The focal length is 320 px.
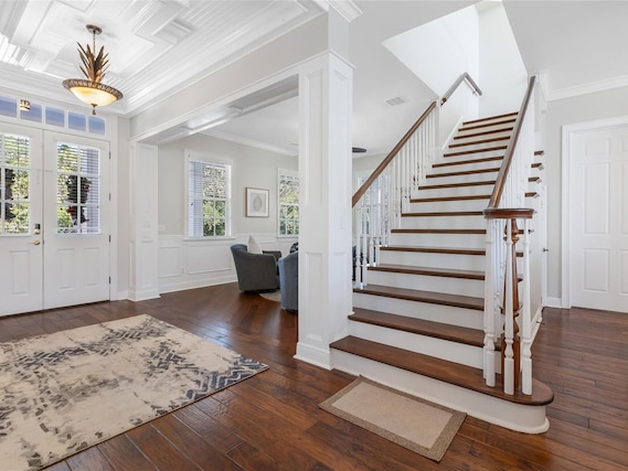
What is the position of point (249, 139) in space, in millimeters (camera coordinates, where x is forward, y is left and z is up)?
(6530, 1300, 1959)

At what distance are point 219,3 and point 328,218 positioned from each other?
6.73 ft

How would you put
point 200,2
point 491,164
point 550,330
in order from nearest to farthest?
point 200,2, point 550,330, point 491,164

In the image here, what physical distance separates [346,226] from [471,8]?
6.15 metres

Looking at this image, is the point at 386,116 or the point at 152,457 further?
the point at 386,116

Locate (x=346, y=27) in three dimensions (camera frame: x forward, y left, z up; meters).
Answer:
(2.68, -0.27, 1.76)

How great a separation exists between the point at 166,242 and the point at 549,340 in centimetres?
549

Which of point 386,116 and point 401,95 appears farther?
point 386,116

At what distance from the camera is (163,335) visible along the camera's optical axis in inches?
128

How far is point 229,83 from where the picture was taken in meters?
3.33

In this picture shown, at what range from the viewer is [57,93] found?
14.0 feet

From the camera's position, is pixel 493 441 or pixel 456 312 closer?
pixel 493 441

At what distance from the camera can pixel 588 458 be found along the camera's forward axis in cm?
147

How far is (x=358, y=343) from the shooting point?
8.24 feet

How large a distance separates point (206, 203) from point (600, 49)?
599 cm

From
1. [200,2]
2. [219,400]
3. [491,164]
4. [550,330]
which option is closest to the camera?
[219,400]

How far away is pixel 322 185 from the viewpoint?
8.42 feet

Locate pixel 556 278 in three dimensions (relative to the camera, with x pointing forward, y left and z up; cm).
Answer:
(414, -323, -57)

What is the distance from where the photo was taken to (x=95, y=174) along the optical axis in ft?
15.4

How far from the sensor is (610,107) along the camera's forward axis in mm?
3882

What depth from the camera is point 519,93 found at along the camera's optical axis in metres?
5.81

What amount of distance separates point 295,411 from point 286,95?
8.95 feet

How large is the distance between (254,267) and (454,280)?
338 cm
